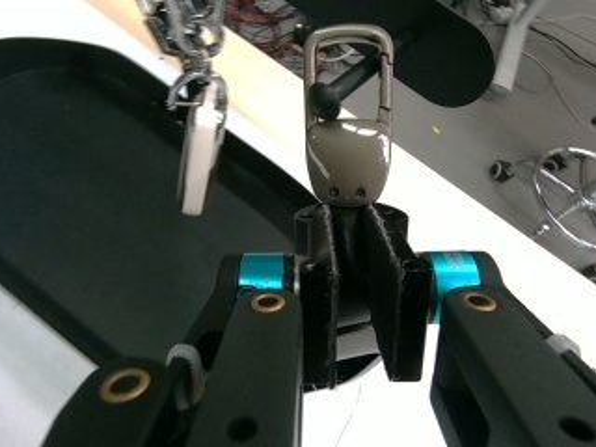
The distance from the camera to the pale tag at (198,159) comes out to 0.176 meters.
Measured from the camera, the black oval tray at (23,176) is 0.261 meters away.
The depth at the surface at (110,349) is 0.227 meters.
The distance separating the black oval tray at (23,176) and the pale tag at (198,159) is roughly 0.158 meters.
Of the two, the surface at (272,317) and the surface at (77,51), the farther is the surface at (77,51).
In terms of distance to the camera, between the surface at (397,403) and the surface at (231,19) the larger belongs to the surface at (231,19).
